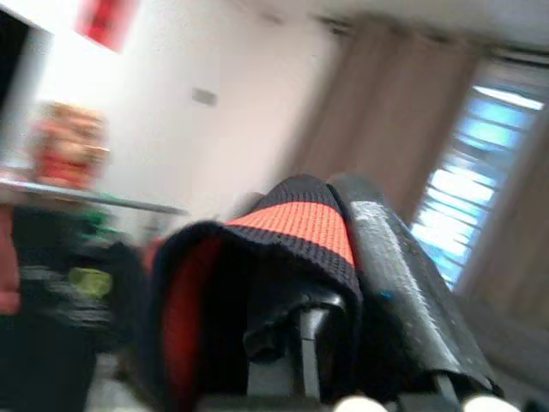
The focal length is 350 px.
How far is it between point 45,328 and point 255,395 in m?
1.065

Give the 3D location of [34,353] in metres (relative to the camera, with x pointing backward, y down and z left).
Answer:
(-0.908, 0.392, 0.636)

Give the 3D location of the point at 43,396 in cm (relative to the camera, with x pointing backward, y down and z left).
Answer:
(-93.7, 51.9, 63.1)

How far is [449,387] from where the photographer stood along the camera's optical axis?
7.0 centimetres

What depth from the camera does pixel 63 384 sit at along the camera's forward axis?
37.01 inches

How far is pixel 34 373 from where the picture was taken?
920mm

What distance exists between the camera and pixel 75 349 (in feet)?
3.041

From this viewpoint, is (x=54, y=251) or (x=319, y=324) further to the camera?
(x=54, y=251)

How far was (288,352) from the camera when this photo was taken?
0.077 meters

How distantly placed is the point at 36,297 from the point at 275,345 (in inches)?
40.55

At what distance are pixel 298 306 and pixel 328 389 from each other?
2.5cm

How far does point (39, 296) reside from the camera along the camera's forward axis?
88.2cm

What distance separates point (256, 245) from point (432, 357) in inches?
1.80

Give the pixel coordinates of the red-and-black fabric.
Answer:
(292, 225)

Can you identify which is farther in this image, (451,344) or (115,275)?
(115,275)

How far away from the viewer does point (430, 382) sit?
7.3cm

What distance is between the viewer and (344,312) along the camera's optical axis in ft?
0.266
